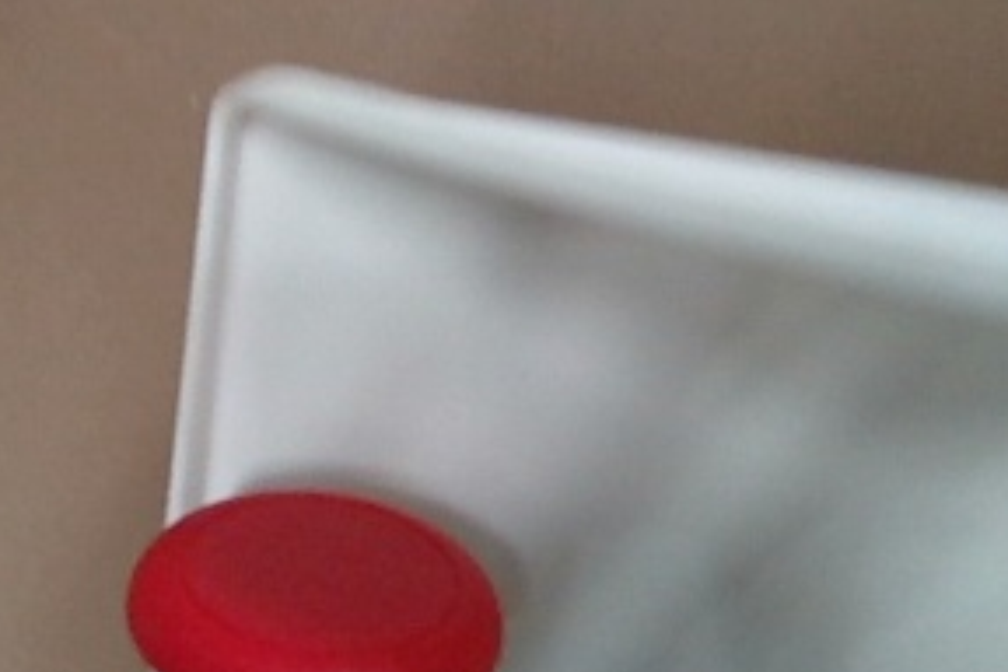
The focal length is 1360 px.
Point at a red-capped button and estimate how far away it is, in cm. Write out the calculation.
Position in the image: (327, 624)
Edge pixels: (131, 623), (498, 623)
Span in the image = 498 − 131 = 367 px
Physical span ≈ 3.9 cm
Distance = focal length × physical span ÷ span in the image = 1360 × 3.9 ÷ 367 = 14.5 cm
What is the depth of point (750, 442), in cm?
16.4
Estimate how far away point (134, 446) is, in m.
0.327
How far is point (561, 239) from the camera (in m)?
0.163
